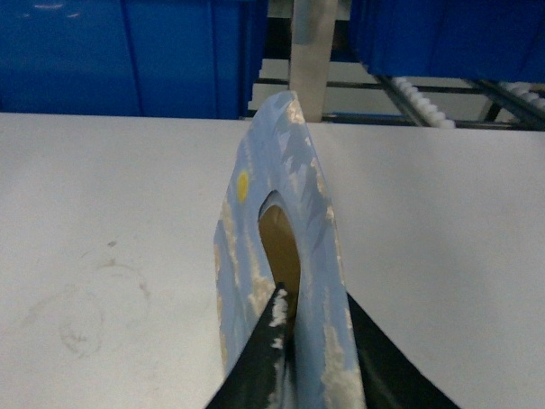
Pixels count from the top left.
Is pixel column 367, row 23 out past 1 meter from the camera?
No.
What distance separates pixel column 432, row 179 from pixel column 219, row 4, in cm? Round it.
Straight line: 29 centimeters.
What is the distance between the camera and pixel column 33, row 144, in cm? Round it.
37 centimeters from the camera.
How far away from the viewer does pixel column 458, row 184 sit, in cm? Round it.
Depth: 34 centimeters.
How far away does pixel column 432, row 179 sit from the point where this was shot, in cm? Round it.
It's about 35 centimeters away.
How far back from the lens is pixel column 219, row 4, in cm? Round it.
40 centimeters or so.
